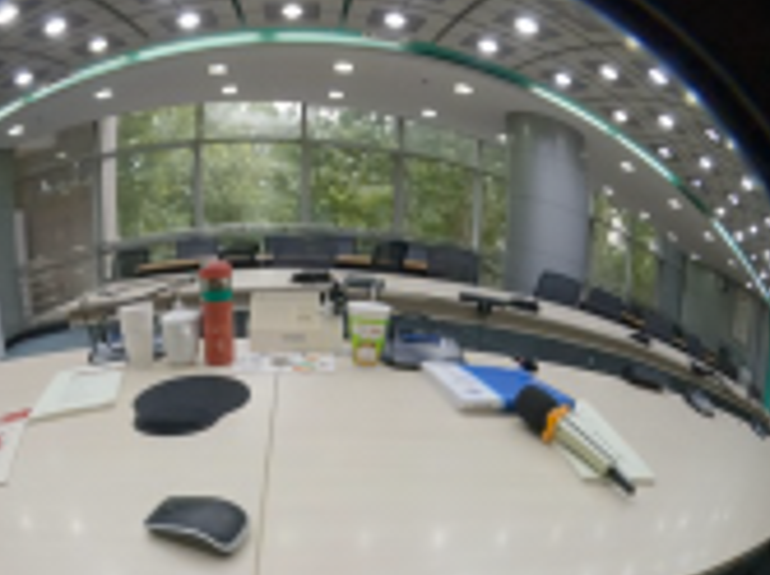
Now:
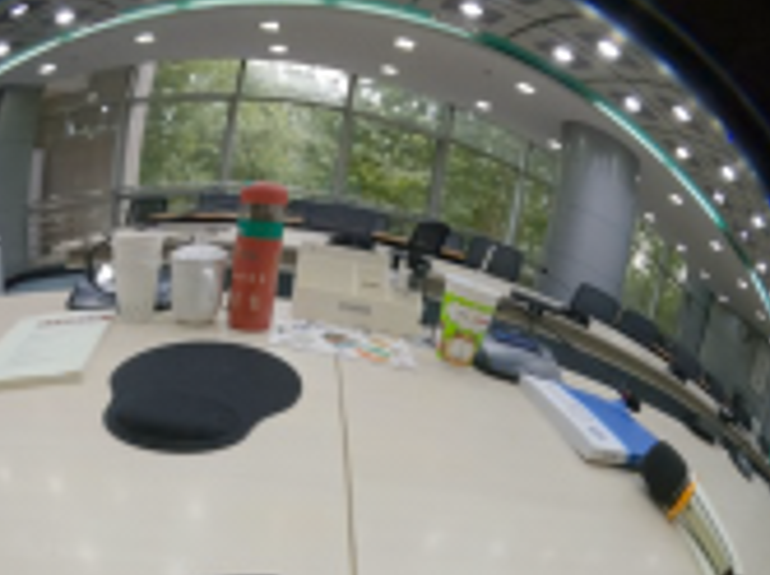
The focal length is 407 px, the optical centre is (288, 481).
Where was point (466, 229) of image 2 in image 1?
[435, 237]
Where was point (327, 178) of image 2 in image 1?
[297, 206]
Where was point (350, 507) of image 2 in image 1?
[270, 449]
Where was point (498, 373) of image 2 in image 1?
[401, 365]
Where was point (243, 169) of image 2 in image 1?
[217, 206]
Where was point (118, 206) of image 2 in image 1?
[103, 261]
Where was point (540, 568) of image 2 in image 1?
[388, 468]
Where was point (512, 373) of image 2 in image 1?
[413, 363]
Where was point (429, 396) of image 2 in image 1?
[338, 389]
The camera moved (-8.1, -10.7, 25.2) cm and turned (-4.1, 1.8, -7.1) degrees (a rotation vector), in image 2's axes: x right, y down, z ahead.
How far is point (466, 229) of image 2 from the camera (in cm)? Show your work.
Match in image 1: (435, 237)
Lens distortion: too large to triangulate
Estimated depth: about 433.8 cm
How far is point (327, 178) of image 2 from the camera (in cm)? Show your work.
Match in image 1: (297, 206)
Lens distortion: too large to triangulate
Estimated depth: about 400.1 cm
